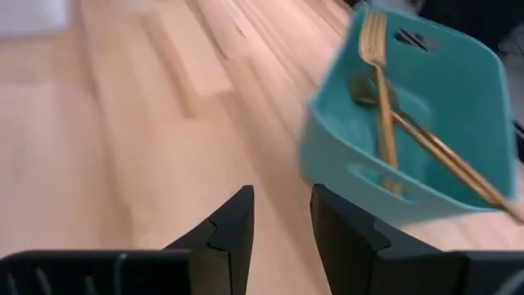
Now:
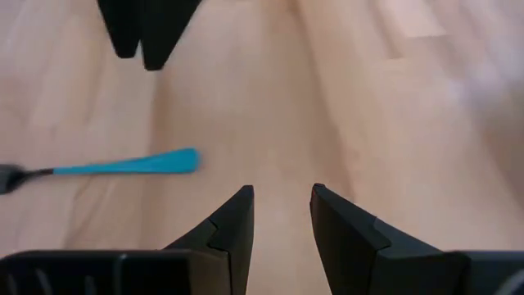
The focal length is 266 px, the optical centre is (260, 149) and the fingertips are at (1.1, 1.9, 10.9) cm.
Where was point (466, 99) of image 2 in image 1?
[250, 147]
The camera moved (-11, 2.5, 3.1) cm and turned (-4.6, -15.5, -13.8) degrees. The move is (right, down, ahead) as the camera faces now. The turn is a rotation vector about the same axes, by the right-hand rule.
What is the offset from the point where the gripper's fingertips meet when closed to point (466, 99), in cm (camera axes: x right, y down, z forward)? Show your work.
Match in image 1: (250, 147)
Lens distortion: small
With the camera's turn undone = (250, 147) rotated by (4.6, 15.5, 13.8) degrees = (326, 132)
Disparity in x = 326 − 466 = -140 px
Pixels from centre = 326 − 260 = 66 px
Depth = (focal length × move right − pixels from centre × move ahead) / disparity = (266 × (-11) − 66 × 3.1) / (-140) = (-2926 − 204.6) / (-140) = -3130.6 / (-140) = 22.4 cm
Right of the camera ≈ 17.6 cm
Down from the camera ≈ -4.2 cm
From the fingertips = (right, down, depth) − fingertips = (17.6, -4.2, 22.4) − (1.1, 1.9, 10.9) = (16.5, -6.1, 11.5) cm
Would closing now pinch that exact spot? no
